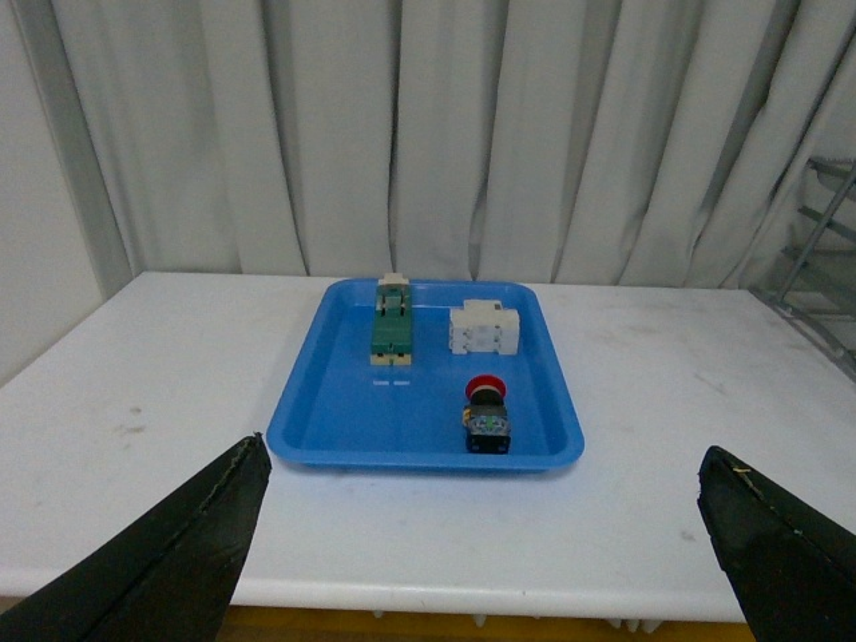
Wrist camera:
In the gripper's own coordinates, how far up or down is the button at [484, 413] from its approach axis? Move the gripper 22.7 cm down.
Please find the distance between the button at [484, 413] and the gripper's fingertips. I'd put it at 37.0 cm.
